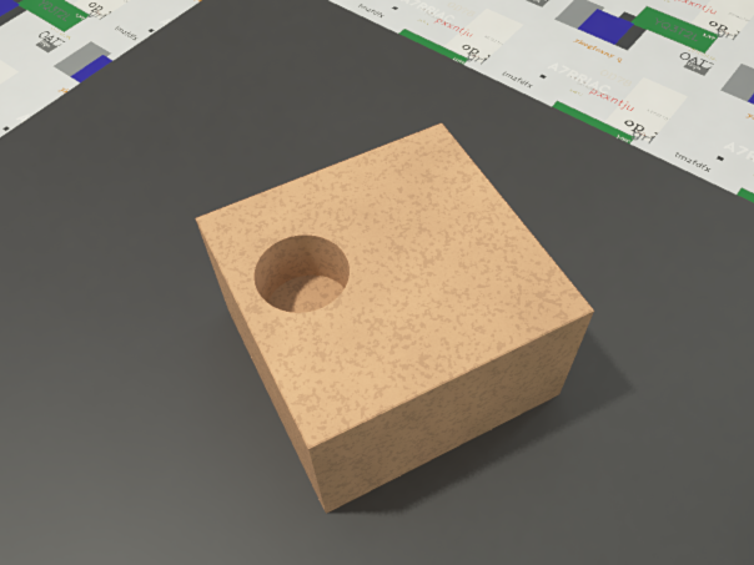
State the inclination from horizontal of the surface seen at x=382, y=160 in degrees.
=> 0
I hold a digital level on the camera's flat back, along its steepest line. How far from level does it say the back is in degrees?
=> 35
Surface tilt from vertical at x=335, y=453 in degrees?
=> 0
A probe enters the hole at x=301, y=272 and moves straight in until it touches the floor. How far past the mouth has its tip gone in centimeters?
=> 2.7
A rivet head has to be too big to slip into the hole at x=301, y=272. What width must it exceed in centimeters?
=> 3.5
